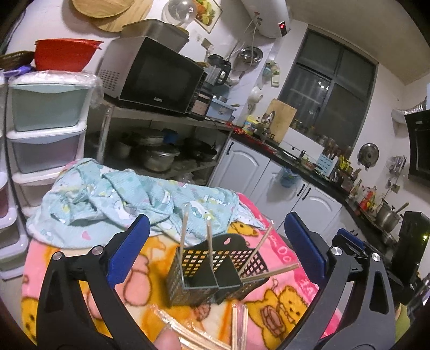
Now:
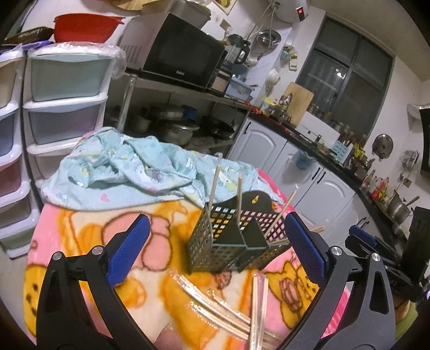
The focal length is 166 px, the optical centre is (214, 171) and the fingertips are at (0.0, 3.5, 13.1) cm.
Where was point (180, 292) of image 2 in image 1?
[161, 325]
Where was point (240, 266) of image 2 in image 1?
[219, 299]
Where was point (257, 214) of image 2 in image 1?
[231, 252]
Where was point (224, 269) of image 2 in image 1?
[202, 302]
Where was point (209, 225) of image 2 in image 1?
[180, 270]
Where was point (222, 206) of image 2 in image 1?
[194, 249]
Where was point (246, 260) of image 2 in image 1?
[223, 294]
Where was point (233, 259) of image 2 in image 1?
[211, 294]
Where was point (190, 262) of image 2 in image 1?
[169, 297]
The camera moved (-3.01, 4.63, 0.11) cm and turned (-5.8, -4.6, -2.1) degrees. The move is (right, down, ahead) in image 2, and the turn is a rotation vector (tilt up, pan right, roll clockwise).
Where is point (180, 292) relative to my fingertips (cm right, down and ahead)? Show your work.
Match in image 1: (161, 325)
Lens distortion: too large to triangulate
Estimated depth ≈ 21.8 cm
Right of the camera ≈ -5.7 cm
Down from the camera ≈ 20.0 cm
From the fingertips = (right, down, depth) − fingertips = (-5.7, 20.0, 21.8) − (0.0, 3.5, 13.1) = (-5.7, 16.5, 8.7) cm
Between the fingers? no
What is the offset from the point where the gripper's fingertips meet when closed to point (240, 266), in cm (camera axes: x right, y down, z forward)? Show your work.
Match in image 1: (219, 299)
Lens distortion: too large to triangulate
Estimated depth ≈ 28.5 cm
Right of the camera ≈ 5.1 cm
Down from the camera ≈ 18.5 cm
From the fingertips = (right, down, depth) − fingertips = (5.1, 18.5, 28.5) − (0.0, 3.5, 13.1) = (5.1, 15.0, 15.4) cm
Between the fingers? no
